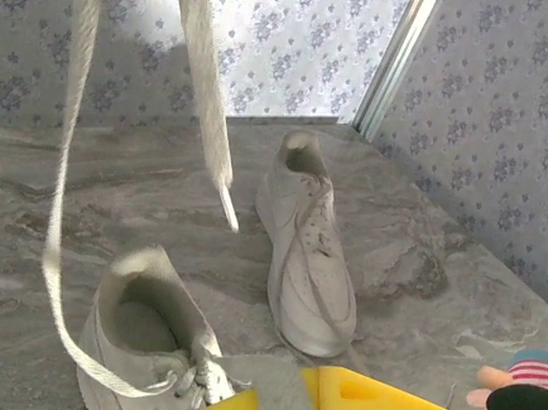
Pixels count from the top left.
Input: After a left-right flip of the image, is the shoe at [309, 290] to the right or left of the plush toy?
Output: right
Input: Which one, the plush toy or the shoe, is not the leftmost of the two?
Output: the plush toy
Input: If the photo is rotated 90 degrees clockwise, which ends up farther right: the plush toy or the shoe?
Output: the shoe
